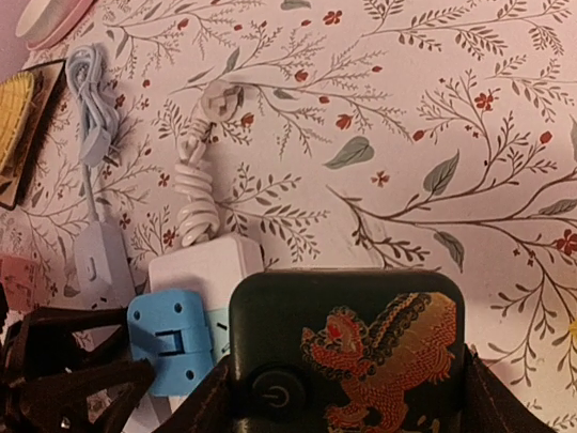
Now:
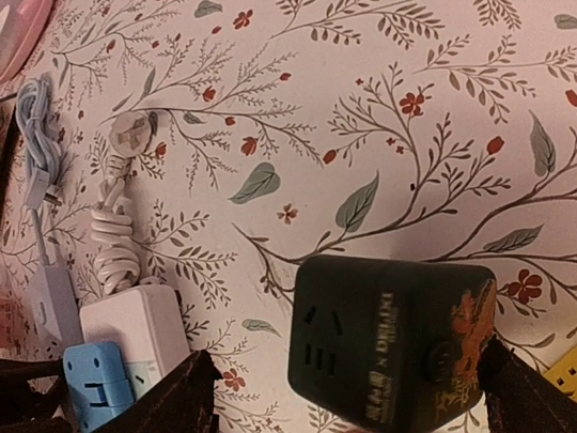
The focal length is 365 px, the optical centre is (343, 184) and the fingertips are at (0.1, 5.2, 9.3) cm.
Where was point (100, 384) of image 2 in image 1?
[178, 330]
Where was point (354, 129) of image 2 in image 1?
[438, 116]
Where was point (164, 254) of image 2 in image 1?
[247, 213]
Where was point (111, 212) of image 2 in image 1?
[197, 168]
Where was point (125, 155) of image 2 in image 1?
[211, 120]
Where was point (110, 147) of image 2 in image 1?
[194, 111]
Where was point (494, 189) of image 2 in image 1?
[545, 169]
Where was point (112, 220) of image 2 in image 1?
[198, 176]
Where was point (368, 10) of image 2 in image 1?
[446, 26]
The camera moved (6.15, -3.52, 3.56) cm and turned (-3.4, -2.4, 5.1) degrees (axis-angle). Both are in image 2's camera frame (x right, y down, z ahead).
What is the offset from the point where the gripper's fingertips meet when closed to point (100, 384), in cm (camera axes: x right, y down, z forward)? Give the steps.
In image 1: (178, 330)
Lens distortion: too large to triangulate
Depth ≈ 15.8 cm
Right of the camera ≈ -14.2 cm
Down from the camera ≈ 11.7 cm
From the fingertips = (right, down, depth) - fingertips = (-14.2, 11.7, 15.8) - (0.1, 5.2, 9.3) = (-14.3, 6.5, 6.5) cm
Between the fingers? no
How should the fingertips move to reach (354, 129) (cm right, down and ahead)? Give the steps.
In image 1: (438, 116)
Lens distortion: small
Corrected for the turn = (438, 116) rotated by (3.4, 2.4, -5.1) degrees = (448, 83)
Disparity in x = 448 - 354 = 94 px
Pixels from centre = 448 - 343 = 105 px
Depth = (focal length · move right - pixels from centre · move ahead) / disparity = (365 · 6.15 - 105 · 3.56) / 94 = (2244.75 - 373.8) / 94 = 1870.95 / 94 = 19.9 cm
Right of the camera = (x - centre x) · depth / focal length = (354 - 343) · 19.9 / 365 = 0.6 cm
Down from the camera = (y - centre y) · depth / focal length = (129 - 184) · 19.9 / 365 = -3.0 cm
From the fingertips = (right, down, depth) - fingertips = (0.6, -3.0, 19.9) - (0.1, 5.2, 9.3) = (0.5, -8.2, 10.6) cm
Between the fingers? no
